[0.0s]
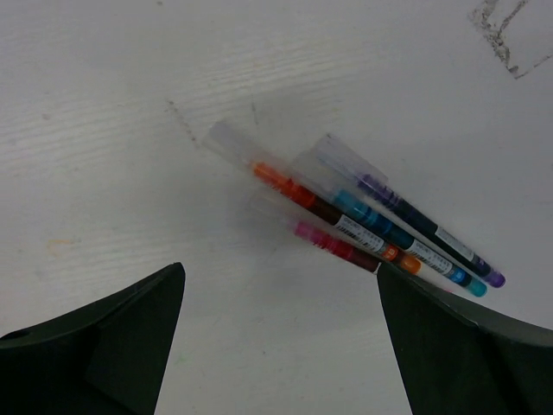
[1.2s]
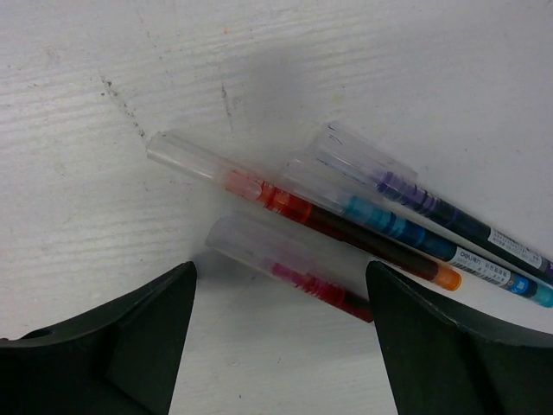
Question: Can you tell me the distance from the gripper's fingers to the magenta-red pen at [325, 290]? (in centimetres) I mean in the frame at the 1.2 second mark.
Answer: Estimated at 2.6cm.

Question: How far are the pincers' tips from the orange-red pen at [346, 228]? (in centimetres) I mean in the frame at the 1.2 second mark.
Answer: The fingertips are 3.1cm from the orange-red pen at [346, 228].

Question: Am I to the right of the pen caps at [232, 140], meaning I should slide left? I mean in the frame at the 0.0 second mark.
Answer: Yes.

